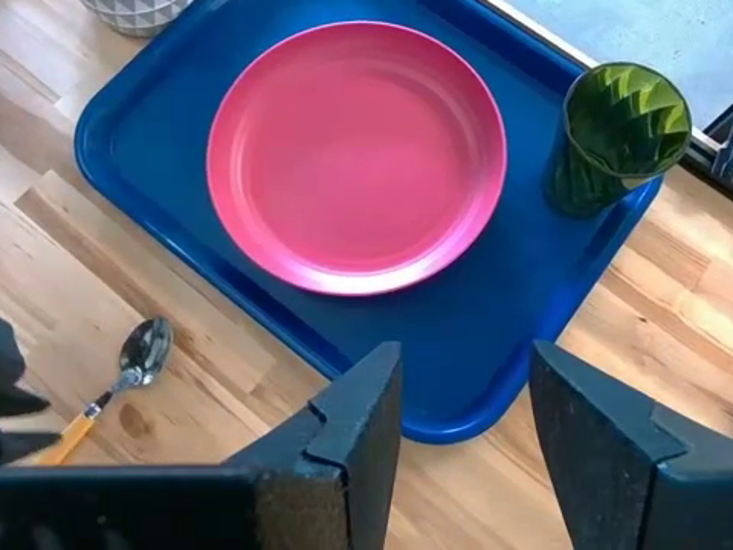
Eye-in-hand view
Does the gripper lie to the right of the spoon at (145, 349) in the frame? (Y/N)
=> Y
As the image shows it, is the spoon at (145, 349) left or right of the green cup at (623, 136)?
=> left
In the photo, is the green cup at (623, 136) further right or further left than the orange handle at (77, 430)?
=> right
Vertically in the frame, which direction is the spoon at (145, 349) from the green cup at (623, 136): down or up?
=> down
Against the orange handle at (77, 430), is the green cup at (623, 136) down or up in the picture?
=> up
